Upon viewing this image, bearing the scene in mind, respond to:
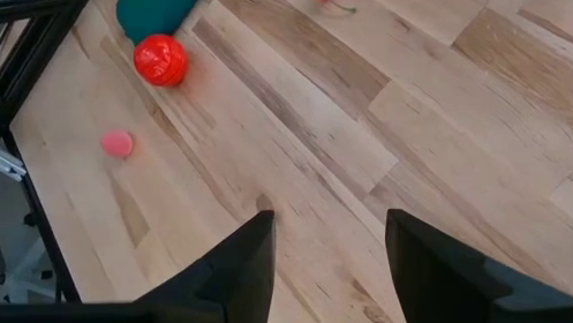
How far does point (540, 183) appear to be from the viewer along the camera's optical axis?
0.742 feet

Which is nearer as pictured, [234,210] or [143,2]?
[234,210]

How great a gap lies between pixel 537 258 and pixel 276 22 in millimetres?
286

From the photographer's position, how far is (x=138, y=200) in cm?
41.3

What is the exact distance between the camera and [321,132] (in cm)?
31.1

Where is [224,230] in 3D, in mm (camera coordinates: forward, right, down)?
(348, -57, 63)

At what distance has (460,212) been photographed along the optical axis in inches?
9.70

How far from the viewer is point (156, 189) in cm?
40.2

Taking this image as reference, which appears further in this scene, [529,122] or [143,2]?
[143,2]

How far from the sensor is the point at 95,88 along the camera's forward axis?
490mm

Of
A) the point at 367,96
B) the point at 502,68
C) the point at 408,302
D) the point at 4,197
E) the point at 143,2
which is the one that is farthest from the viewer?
the point at 4,197

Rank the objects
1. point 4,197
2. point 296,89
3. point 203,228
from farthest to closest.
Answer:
point 4,197 → point 203,228 → point 296,89

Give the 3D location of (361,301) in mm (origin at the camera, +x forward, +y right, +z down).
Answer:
(270, 55, 102)

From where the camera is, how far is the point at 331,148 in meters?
0.30

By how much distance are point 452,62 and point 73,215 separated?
454 mm

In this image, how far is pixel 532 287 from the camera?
60 millimetres

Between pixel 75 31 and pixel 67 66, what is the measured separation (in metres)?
0.05

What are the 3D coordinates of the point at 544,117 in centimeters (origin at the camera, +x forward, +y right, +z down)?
(23.1, 16.5, -2.8)

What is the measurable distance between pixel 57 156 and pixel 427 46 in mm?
479

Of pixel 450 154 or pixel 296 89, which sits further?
pixel 296 89

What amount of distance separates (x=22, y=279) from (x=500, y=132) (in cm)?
203.2

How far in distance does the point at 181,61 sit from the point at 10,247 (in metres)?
2.07

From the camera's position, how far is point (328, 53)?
0.32m
